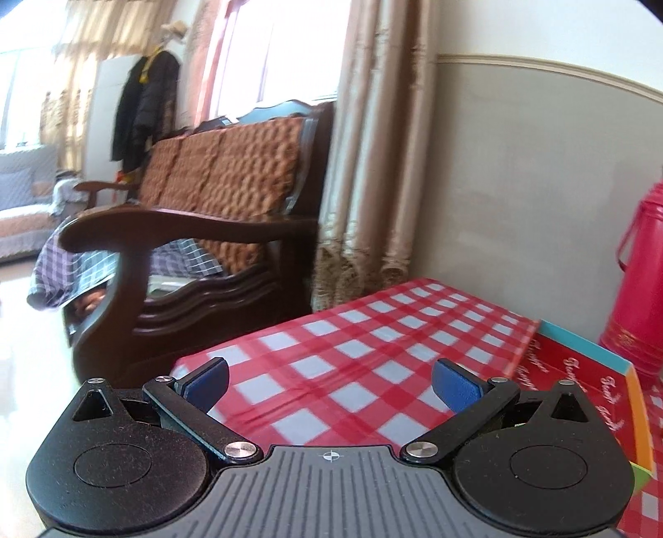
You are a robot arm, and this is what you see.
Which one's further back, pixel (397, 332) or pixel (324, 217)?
Pixel (324, 217).
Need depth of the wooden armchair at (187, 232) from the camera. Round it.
20 inches.
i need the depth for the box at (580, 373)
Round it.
12 inches.
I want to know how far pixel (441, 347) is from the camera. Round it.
15 inches.
